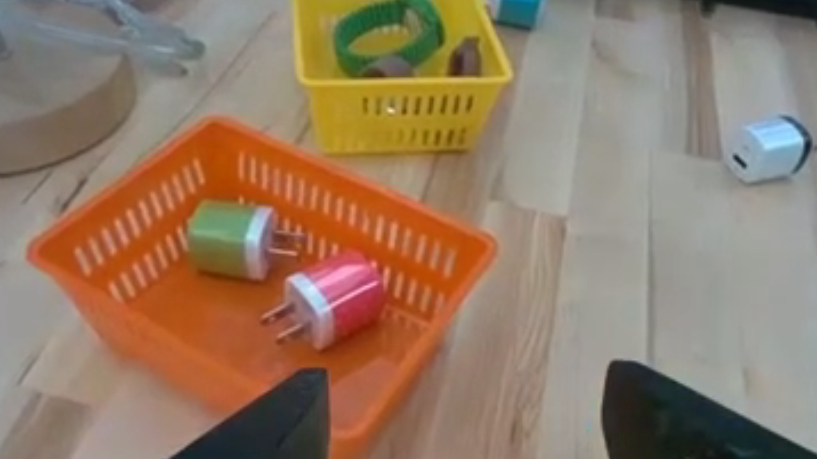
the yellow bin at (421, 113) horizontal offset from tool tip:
Left 0.5 centimeters.
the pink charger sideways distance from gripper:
Left 4.1 centimeters.
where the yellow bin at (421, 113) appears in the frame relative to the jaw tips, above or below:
Above.
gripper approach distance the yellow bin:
31.1 centimeters.
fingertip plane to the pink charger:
19.2 centimeters.
